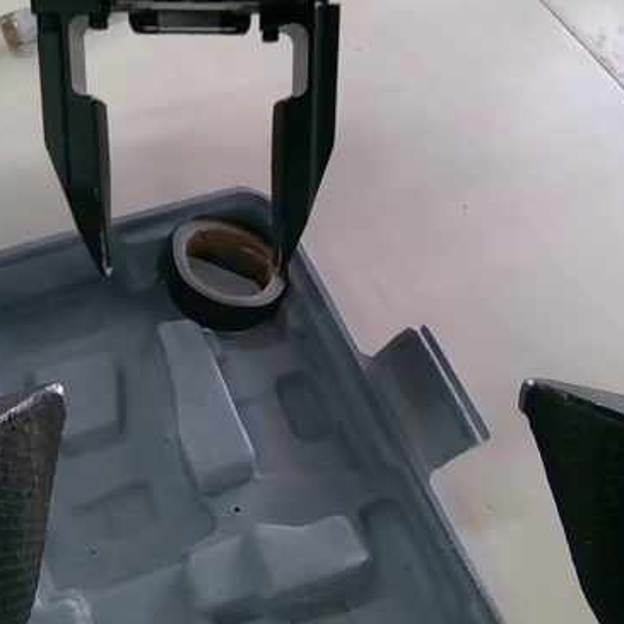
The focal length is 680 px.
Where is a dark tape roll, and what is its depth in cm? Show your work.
Position in the image: (204, 245)
Opposite edges: (164, 275), (281, 275)
Size in pixels = 281 − 164 = 117 px
Real size ≈ 4.0 cm
Distance from the camera = focal length × real size / size in pixels = 680 × 4.0 / 117 = 23.2 cm
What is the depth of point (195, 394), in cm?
21.0
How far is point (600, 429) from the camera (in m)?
0.082
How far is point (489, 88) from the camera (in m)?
0.310
